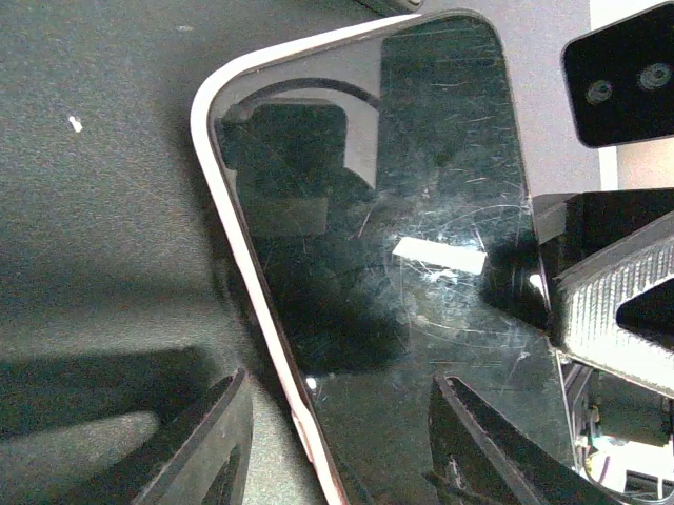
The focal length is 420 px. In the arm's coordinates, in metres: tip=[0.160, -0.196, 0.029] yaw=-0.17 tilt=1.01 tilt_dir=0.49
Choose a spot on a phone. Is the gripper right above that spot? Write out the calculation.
Phone: at (359, 147)
Spot straight below the gripper: (303, 391)
Error right in the image ≈ 0.007 m
Error up in the image ≈ 0.062 m
Image right, in the arm's axes = (cos(yaw), sin(yaw)) = (cos(-0.17), sin(-0.17)) = (0.986, -0.169)
Image up, in the arm's axes = (-sin(yaw), cos(yaw)) = (0.169, 0.986)
Move = error right · image right + error up · image up = 0.007 · (0.986, -0.169) + 0.062 · (0.169, 0.986) = (0.017, 0.060) m
New position = tip + move = (0.160, -0.196) + (0.017, 0.060) = (0.177, -0.136) m
Distance to move = √(0.017² + 0.060²) = 0.062 m
Lined up (within 0.02 m)? 0.062 ≥ 0.02, so no
